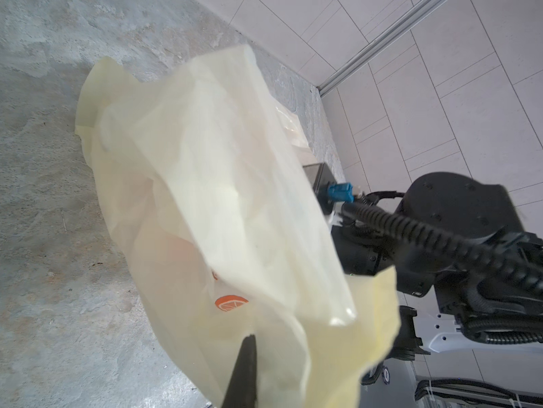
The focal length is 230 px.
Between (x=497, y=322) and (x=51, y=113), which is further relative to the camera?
(x=51, y=113)

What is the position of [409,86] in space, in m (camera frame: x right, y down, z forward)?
(0.445, -0.356, 0.796)

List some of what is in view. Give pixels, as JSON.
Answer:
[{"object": "film", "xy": [220, 183]}]

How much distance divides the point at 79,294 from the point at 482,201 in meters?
0.361

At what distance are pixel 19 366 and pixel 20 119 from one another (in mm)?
226

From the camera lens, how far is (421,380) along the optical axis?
28.56 inches

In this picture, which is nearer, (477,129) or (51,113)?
(51,113)

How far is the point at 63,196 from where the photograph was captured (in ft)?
0.759

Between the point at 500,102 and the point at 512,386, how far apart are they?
2.259 feet

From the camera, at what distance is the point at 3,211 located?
0.637ft

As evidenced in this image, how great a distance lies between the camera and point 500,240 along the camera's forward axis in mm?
167

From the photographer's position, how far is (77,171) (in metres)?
0.249

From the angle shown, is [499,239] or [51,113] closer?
[499,239]

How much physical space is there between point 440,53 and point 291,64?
0.447m

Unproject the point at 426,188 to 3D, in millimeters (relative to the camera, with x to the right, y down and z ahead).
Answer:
(117, -11, 184)

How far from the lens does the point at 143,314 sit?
9.94 inches

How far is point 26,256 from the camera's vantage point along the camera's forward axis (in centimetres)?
19.7

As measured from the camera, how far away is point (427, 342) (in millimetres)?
433
